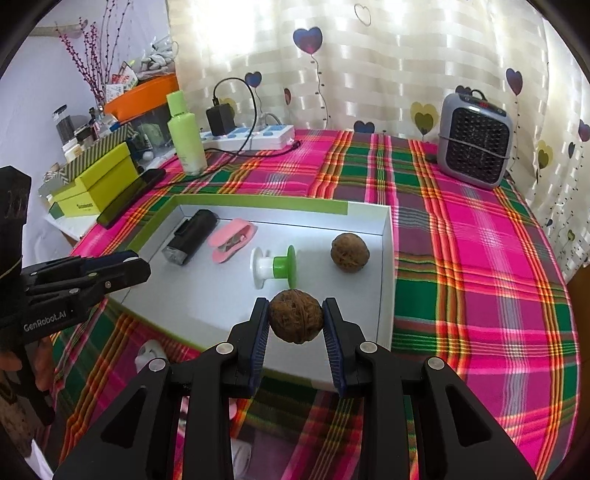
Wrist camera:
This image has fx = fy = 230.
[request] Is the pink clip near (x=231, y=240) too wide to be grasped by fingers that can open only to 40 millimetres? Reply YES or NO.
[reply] NO
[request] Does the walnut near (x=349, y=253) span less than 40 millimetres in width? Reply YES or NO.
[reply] YES
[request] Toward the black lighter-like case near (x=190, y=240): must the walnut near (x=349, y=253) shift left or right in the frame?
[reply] left
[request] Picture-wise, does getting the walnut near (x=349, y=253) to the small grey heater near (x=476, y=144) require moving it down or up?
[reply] up
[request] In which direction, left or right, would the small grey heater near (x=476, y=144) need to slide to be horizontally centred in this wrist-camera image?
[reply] left
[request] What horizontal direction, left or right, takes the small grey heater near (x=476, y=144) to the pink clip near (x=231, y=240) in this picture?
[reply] left
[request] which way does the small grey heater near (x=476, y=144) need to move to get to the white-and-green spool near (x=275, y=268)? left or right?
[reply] left
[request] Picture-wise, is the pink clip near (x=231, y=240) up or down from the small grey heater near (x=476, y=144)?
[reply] down
